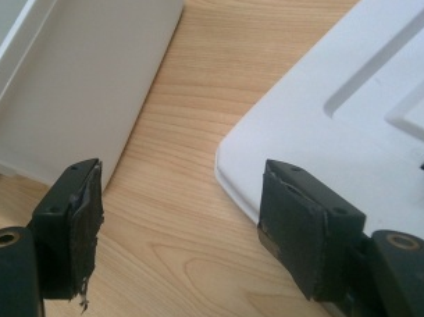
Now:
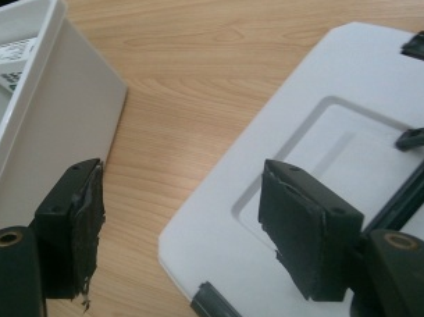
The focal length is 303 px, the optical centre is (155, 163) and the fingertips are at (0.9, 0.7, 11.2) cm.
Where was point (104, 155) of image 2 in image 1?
[151, 75]
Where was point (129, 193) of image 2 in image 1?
[179, 113]
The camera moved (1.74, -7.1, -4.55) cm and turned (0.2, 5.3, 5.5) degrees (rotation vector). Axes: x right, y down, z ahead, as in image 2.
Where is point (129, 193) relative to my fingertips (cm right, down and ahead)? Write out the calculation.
In image 1: (179, 113)
Lens distortion: small
With the camera's turn undone = (179, 113) rotated by (-0.2, -5.3, -5.5) degrees = (146, 113)
Parallax in y = 113 - 193 = -80 px
Pixels from centre = 113 - 163 = -50 px
Depth = (focal length * move down - pixels from centre * move ahead) / parallax = (303 * (-7.1) - (-50) * (-4.55)) / (-80) = (-2151.3 - 227.5) / (-80) = -2378.8 / (-80) = 29.7 cm
Right of the camera = (x - centre x) * depth / focal length = (129 - 155) * 29.7 / 303 = -2.5 cm
Down from the camera = (y - centre y) * depth / focal length = (193 - 163) * 29.7 / 303 = 2.9 cm
From the fingertips = (right, down, depth) - fingertips = (-2.5, 2.9, 29.7) - (0.9, 0.7, 11.2) = (-3.4, 2.2, 18.5) cm
Between the fingers? no
